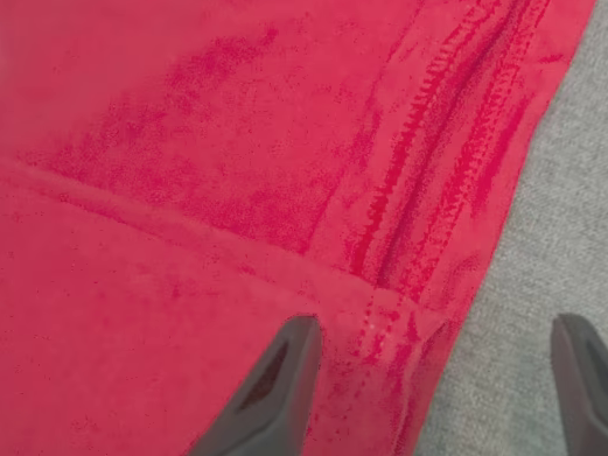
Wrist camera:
closest to cam between point x=302, y=116 and point x=364, y=318?
Point x=364, y=318.
Work out how far point x=477, y=32 is from point x=364, y=318.
7.5 cm.
Less than 25 cm between the lens and point x=477, y=32? Reply YES or NO.
YES.
the camera and point x=90, y=323 less than 7 cm apart? Reply YES or NO.
NO.
From where this photo was taken, how far away is point x=72, y=237?
14.1 cm.
How far is point x=370, y=166 from me, looking through this camera?
13.3 cm.
